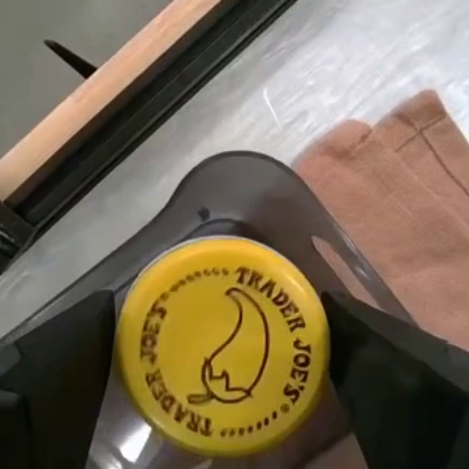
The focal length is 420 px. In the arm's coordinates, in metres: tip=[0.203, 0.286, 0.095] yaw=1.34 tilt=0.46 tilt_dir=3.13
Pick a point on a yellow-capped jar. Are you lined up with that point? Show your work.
Yellow-capped jar: pixel (219, 341)
Where the gripper would land: (221, 311)
Error right in the picture: about -0.001 m
Error up in the picture: about -0.005 m
Picture right, in the arm's axes = (cos(yaw), sin(yaw)) = (cos(1.34), sin(1.34)) = (0.229, 0.973)
Picture up, in the arm's axes = (-sin(yaw), cos(yaw)) = (-0.973, 0.229)
Move = error right * picture right + error up * picture up = -0.001 * (0.229, 0.973) + (-0.005) * (-0.973, 0.229) = (0.005, -0.002) m
Goal = tip + move = (0.203, 0.286) + (0.005, -0.002) = (0.208, 0.284) m
Distance to move = sqrt(0.005^2 + (-0.002)^2) = 0.005 m
Lined up (within 0.02 m)? 0.005 < 0.02, so yes
